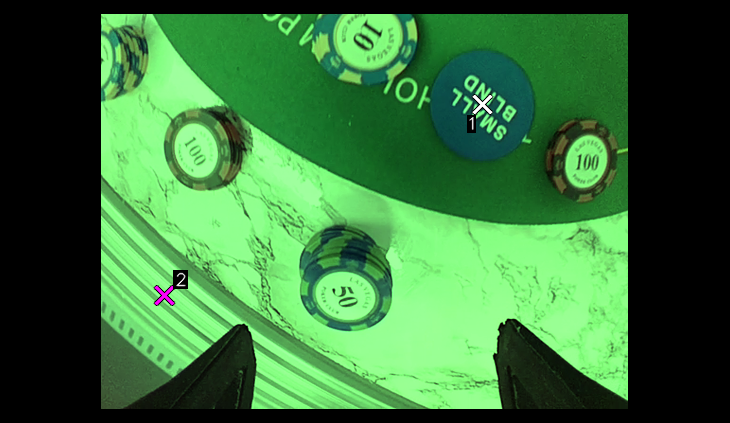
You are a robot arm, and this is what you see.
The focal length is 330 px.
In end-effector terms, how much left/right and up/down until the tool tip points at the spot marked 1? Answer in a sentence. Shift it 47 mm to the right and 58 mm up.
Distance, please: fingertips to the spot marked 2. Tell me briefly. Something like 173 mm.
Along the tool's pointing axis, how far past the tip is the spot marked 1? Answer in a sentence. The spot marked 1 is 73 mm ahead.
